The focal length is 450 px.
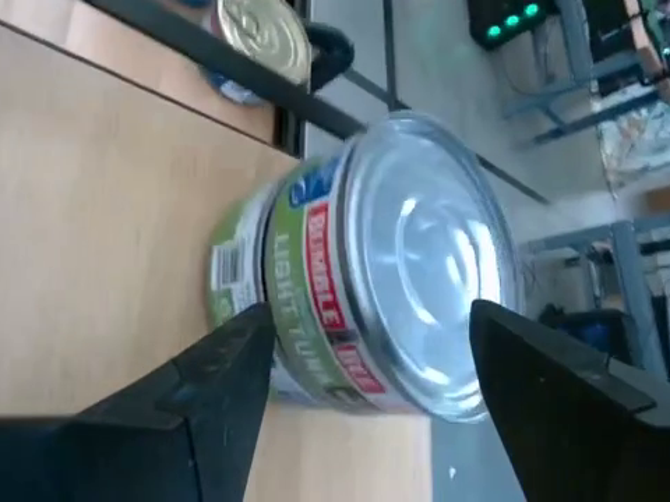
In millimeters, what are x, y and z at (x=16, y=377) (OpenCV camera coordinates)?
(-158, 63, 217)

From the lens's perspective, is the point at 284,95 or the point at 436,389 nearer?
the point at 436,389

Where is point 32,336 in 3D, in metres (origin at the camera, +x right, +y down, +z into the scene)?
(-0.155, 0.044, 0.226)

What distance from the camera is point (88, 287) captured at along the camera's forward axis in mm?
250

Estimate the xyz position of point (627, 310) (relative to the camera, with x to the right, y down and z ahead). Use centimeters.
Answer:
(144.6, 29.4, 228.0)

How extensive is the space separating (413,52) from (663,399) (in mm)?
2609

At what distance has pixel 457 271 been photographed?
19.9cm

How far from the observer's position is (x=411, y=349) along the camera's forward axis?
0.549 ft

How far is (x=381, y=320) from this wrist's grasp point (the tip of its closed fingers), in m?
0.055

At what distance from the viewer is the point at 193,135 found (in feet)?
1.053

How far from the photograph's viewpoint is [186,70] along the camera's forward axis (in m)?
0.329

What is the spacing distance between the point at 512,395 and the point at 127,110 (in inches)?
11.39

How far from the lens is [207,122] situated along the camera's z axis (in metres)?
0.332

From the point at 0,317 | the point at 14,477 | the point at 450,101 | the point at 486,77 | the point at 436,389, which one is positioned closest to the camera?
the point at 14,477

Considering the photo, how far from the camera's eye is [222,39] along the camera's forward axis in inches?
12.16

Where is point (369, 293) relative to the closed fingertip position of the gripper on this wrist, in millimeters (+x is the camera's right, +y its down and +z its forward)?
(5, -4, 53)

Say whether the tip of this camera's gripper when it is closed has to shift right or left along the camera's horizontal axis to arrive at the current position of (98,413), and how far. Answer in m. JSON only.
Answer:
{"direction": "left", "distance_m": 0.038}

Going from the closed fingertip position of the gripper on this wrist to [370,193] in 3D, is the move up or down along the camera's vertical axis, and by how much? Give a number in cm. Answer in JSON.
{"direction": "up", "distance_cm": 4.1}

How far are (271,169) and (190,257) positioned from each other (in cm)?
10.7

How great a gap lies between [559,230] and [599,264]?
1.500 ft

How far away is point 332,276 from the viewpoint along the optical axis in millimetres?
166

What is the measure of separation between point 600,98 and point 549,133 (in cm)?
44.1

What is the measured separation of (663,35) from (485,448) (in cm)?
247.3

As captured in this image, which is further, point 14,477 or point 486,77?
point 486,77

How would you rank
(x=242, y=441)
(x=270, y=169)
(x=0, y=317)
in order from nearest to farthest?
1. (x=242, y=441)
2. (x=0, y=317)
3. (x=270, y=169)

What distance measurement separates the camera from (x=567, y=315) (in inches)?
97.63

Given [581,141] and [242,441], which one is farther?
[581,141]
